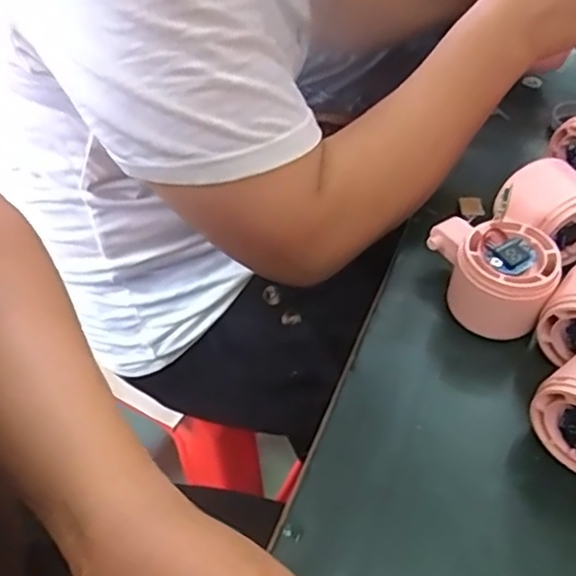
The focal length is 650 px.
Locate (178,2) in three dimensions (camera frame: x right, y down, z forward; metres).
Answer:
(-0.058, -0.153, 0.355)

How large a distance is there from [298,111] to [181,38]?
80mm

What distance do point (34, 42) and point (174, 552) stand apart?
30.9 cm

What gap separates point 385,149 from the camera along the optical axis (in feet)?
1.445

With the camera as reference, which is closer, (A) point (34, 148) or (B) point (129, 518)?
(B) point (129, 518)

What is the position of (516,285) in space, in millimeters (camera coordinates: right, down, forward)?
(128, -1, 364)

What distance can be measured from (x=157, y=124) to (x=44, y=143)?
16.2 cm

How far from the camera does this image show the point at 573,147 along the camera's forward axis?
1.543ft

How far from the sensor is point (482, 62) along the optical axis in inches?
17.77

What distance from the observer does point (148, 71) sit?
1.208ft

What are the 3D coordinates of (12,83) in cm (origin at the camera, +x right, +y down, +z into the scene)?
(-18.4, -13.6, 43.9)

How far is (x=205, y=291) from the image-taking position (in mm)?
585

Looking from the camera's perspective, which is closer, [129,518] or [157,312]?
[129,518]

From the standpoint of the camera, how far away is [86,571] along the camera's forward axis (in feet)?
0.783

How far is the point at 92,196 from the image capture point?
0.520 m

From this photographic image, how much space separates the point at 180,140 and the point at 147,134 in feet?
0.066

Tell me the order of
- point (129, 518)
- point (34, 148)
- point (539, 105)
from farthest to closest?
point (539, 105), point (34, 148), point (129, 518)

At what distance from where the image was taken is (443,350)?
404 millimetres

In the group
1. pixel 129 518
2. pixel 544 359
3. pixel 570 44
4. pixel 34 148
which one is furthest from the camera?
pixel 34 148

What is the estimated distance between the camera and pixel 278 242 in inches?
16.28

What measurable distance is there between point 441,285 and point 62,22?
27.7 cm

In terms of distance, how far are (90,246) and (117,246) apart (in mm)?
22

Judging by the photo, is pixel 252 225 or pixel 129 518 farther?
pixel 252 225
